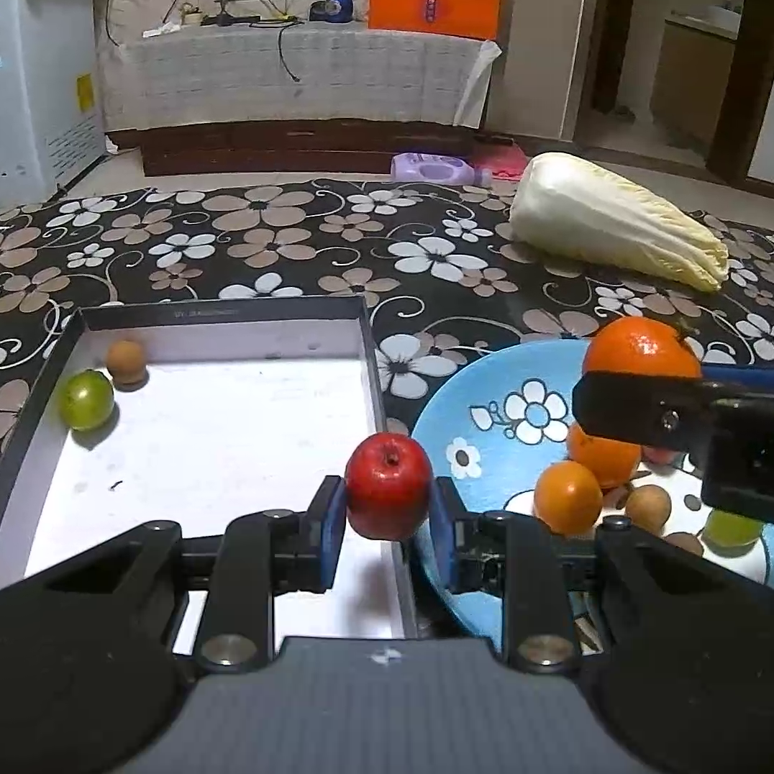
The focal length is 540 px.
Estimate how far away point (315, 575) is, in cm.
9.7
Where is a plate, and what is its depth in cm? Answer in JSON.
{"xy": [495, 424], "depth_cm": 27.4}
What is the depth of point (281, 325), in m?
0.304
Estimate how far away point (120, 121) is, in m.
1.873
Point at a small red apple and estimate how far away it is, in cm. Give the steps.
Pixel: (388, 470)
Edges: (385, 540), (391, 433)
Apparent size = sqrt((391 - 385)^2 + (540 - 433)^2) = 107 px
Real size ≈ 3.2 cm
Depth = focal length * real size / apparent size = 540 * 3.2 / 107 = 16.1 cm
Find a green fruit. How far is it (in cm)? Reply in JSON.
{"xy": [88, 395], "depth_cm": 25.0}
